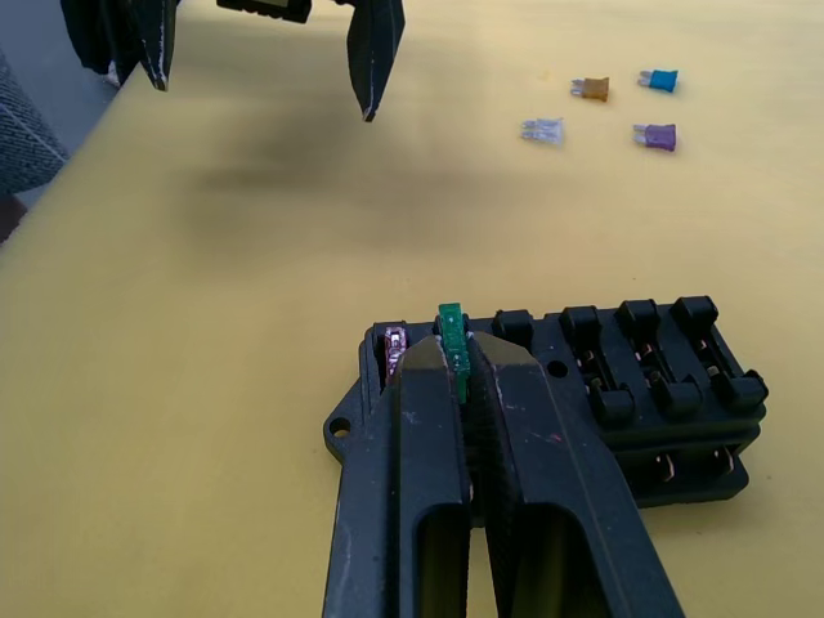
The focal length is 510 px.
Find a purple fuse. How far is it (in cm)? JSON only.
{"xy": [657, 135], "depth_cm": 23.6}
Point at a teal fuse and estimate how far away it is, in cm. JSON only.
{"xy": [662, 80], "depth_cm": 27.3}
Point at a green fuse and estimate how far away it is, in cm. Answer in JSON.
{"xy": [453, 340], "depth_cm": 9.9}
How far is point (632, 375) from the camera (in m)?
0.120
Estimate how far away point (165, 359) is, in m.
0.147
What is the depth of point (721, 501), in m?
0.134
